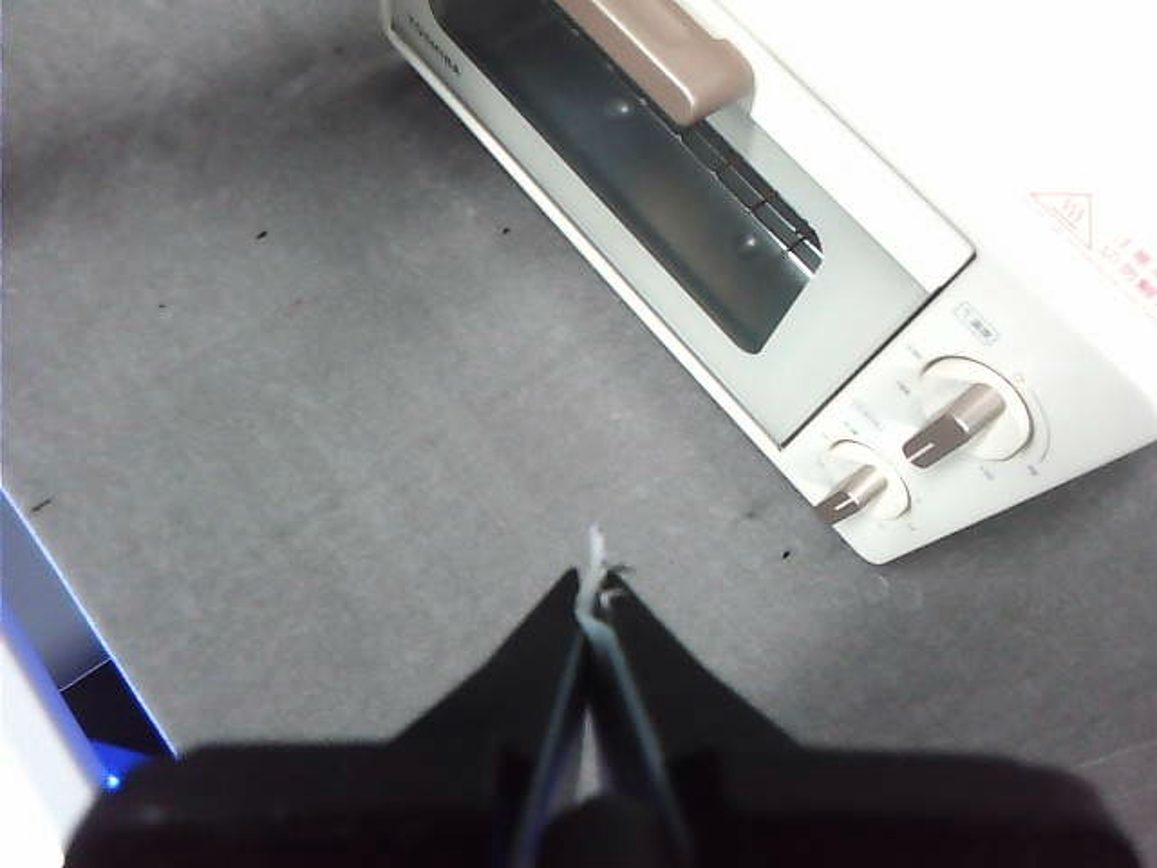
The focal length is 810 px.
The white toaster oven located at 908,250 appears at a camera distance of 23.1 centimetres.
